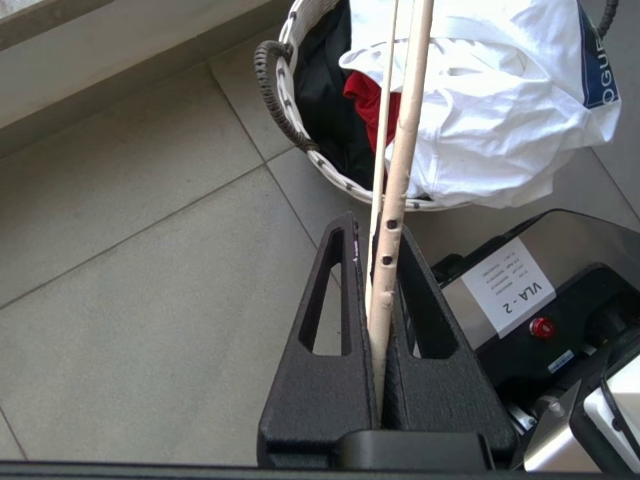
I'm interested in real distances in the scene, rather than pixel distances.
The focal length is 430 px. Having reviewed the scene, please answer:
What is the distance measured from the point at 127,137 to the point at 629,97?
1023 millimetres

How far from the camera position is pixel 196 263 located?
78.7cm

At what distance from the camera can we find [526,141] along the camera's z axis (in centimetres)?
42.9

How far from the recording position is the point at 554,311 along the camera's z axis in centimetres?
57.1

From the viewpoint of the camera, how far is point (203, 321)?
0.773 m

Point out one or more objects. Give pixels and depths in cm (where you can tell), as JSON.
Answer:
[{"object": "hanger", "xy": [406, 120]}, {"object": "basket", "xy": [291, 120], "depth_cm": 49.8}]

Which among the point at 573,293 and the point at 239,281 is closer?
the point at 573,293

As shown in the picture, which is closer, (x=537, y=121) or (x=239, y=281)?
(x=537, y=121)

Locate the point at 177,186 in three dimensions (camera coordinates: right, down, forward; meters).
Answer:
(-0.262, -0.099, 0.804)

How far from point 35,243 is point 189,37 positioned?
0.451 m

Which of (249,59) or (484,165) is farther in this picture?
(249,59)

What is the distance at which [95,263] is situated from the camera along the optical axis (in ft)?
2.531

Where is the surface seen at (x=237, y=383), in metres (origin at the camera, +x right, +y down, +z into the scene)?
(-0.146, 0.252, 0.764)

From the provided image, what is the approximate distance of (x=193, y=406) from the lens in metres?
0.752

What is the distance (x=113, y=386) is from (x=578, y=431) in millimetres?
694

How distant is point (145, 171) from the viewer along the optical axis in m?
0.802

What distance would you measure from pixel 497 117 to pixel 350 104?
0.183 metres

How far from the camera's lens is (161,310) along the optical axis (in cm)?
77.0
